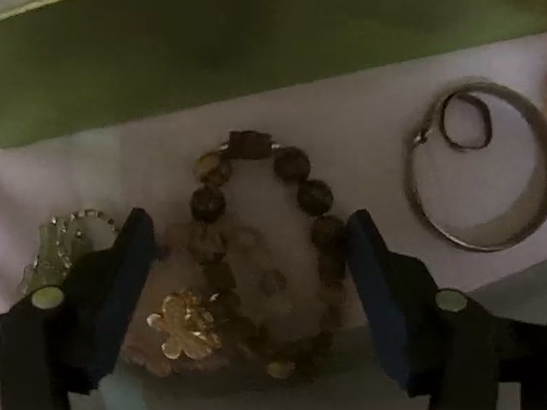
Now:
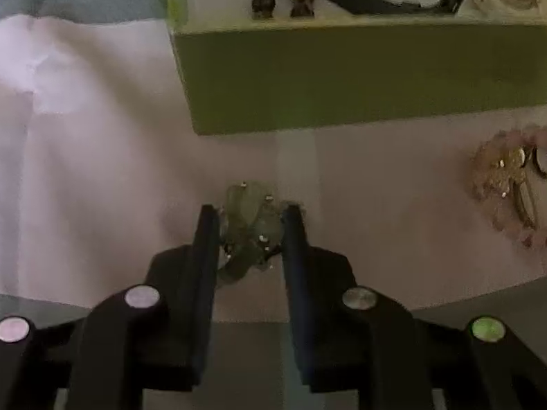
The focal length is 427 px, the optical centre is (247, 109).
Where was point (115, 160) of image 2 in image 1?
out of view
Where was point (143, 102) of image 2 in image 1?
out of view
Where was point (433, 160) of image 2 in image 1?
[278, 148]
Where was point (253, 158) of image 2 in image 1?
[53, 169]
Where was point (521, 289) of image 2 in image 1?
hidden
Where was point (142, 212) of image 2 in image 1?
out of view
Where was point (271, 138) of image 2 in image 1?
[71, 143]
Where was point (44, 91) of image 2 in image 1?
out of view
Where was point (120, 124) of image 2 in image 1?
out of view
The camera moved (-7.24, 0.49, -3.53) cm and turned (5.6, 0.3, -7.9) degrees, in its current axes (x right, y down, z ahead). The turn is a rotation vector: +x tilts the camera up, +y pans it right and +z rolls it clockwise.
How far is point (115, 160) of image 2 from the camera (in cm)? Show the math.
In image 1: out of view, so can't triangulate
Depth ≈ 16.5 cm
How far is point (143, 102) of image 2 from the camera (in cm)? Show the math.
In image 1: out of view, so can't triangulate
Depth ≈ 17.6 cm
